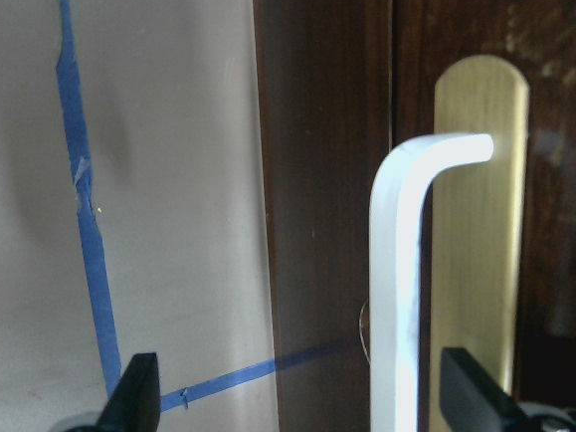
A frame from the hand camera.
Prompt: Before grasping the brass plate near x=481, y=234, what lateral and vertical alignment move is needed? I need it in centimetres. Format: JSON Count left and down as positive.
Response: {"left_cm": -5.0, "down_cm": -5.0}

